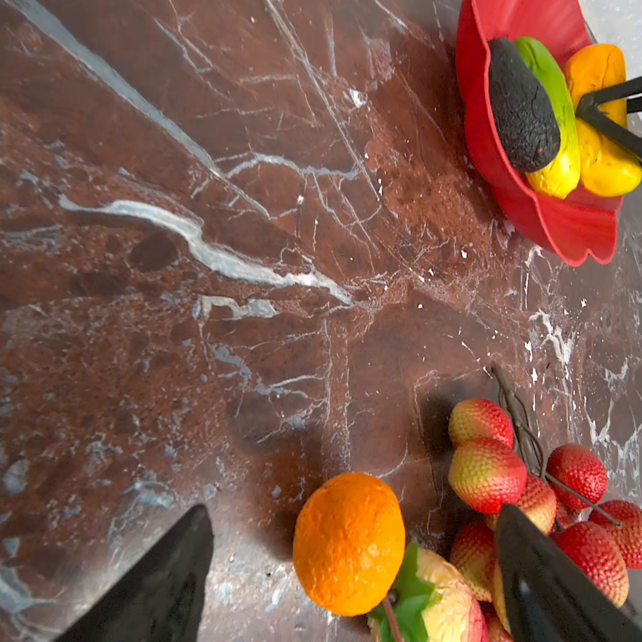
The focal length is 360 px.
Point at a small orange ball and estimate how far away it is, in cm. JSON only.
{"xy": [350, 531], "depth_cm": 13.3}
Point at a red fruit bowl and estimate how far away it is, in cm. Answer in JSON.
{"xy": [571, 226], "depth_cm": 33.6}
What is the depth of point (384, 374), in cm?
20.8
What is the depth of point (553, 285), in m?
0.357
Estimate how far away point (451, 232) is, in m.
0.262
